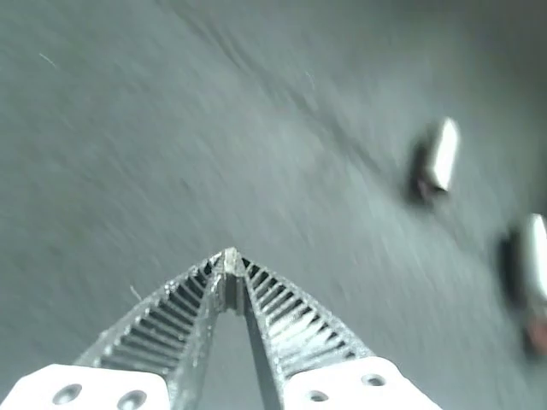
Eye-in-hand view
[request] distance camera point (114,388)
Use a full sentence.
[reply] Looking through the camera, point (114,388) is about 7.1 centimetres away.
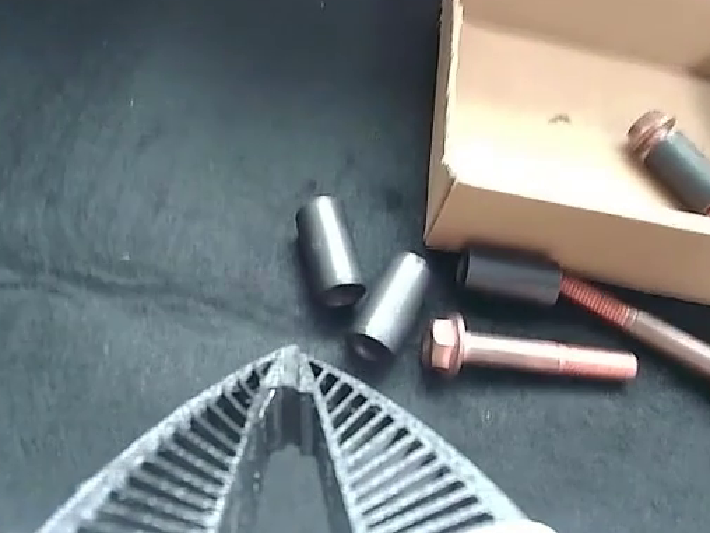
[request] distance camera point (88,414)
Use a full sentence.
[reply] Looking through the camera, point (88,414) is about 17.4 centimetres away.
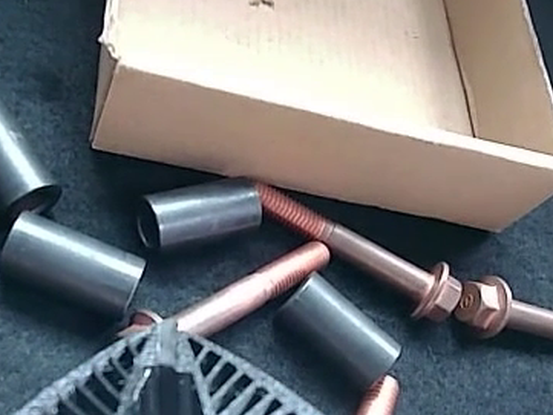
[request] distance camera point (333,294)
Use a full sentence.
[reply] Looking through the camera, point (333,294) is about 19.1 centimetres away.
